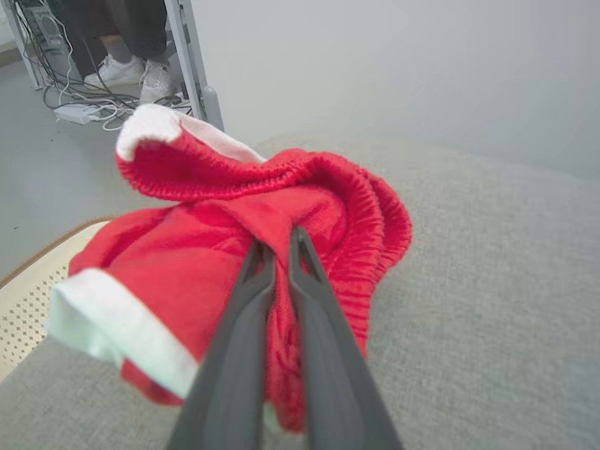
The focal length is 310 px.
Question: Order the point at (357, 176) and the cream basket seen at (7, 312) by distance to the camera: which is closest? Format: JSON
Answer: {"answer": "point at (357, 176)"}

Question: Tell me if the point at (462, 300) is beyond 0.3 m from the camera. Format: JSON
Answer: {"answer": false}

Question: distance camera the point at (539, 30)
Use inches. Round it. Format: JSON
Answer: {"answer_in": 16}

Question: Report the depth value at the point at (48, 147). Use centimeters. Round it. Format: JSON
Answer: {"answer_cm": 103}

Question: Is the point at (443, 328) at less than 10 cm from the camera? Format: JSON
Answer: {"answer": false}

